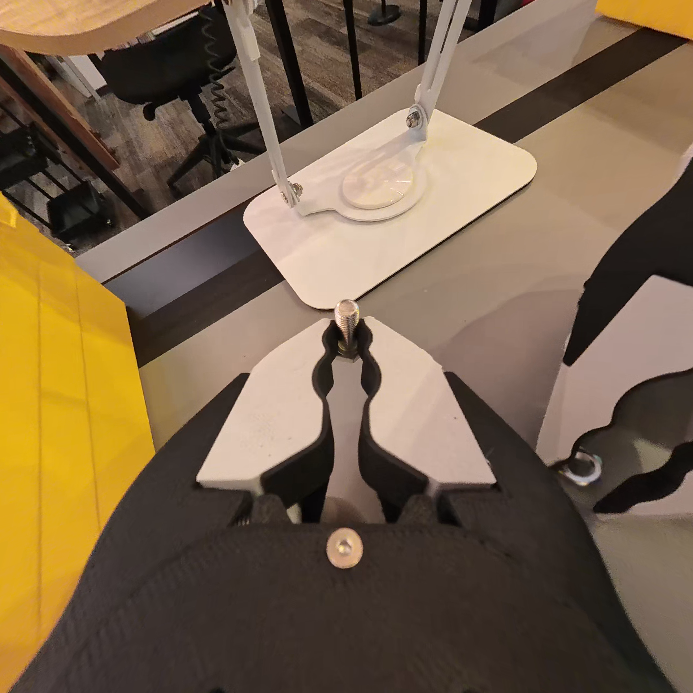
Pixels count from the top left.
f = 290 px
The distance between the lens and the grey table at x=487, y=292 is 200 mm.
Between the surface at x=77, y=599 and the grey table at x=487, y=292, the distance is 222 mm.
Looking at the surface at x=514, y=443 and the surface at x=77, y=599, what sits nearer the lens is the surface at x=77, y=599.
Between the surface at x=657, y=393 and the surface at x=420, y=402, the greater distance from the camera belongs to the surface at x=657, y=393.
As for the surface at x=231, y=52 and the surface at x=78, y=216, the farther away is the surface at x=78, y=216.
The distance from the camera to the surface at x=374, y=151 comes out to 278 mm.
